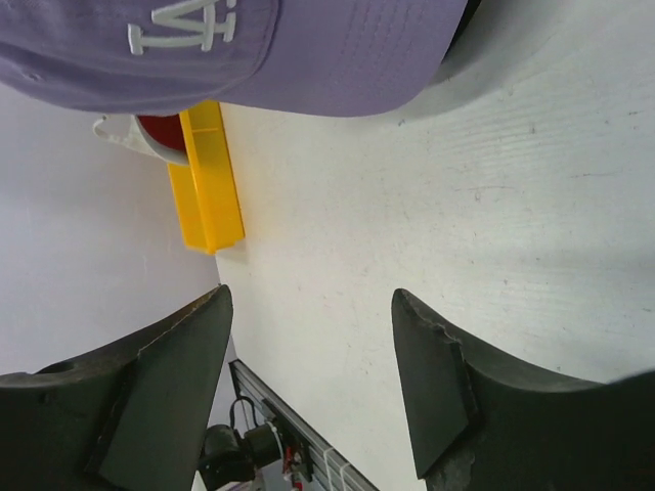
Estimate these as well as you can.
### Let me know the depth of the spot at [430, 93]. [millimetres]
234 mm

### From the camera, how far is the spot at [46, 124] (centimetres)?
77.7 cm

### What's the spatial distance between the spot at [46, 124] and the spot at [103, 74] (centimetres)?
79.7 cm

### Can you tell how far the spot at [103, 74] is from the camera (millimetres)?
155 mm

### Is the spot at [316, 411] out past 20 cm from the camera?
yep

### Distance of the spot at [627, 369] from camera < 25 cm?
yep

